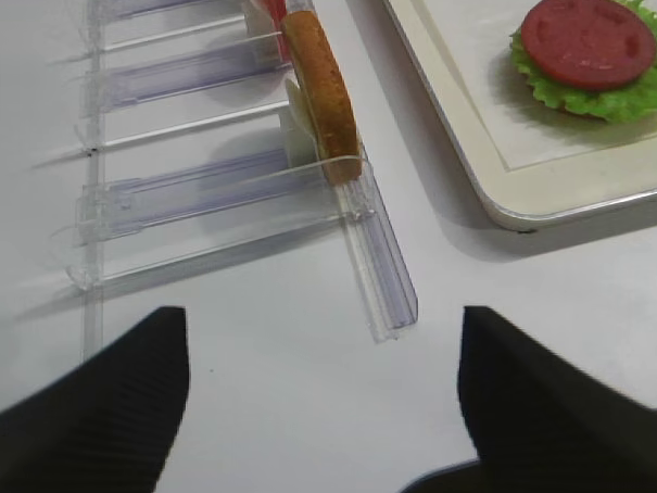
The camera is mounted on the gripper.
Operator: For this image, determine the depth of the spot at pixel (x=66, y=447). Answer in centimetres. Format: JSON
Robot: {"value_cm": 6.8}
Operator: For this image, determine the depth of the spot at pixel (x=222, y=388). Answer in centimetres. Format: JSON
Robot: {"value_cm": 28.0}
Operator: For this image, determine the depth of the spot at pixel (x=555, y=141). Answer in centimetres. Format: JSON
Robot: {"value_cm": 33.8}
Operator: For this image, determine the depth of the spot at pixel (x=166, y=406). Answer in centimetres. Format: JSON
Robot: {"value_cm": 10.8}
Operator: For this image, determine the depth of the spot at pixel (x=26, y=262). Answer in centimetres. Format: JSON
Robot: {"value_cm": 33.2}
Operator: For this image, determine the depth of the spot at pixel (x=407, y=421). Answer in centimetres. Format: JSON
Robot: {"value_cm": 26.3}
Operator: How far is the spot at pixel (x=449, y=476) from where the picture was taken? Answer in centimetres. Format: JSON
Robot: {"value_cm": 25.0}
